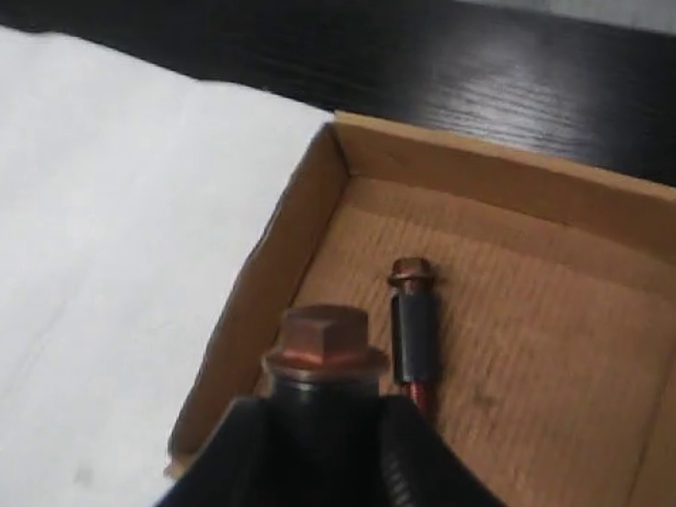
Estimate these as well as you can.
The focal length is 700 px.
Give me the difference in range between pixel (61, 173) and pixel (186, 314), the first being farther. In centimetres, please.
5.7 cm.
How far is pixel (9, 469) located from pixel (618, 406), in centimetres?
27.5 cm.
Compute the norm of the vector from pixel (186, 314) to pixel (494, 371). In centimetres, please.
14.9 cm.
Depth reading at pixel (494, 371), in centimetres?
28.8 cm.
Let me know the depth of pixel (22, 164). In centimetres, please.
40.7 cm.
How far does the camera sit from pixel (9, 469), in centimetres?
33.2 cm.
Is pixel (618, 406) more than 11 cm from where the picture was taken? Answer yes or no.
Yes.
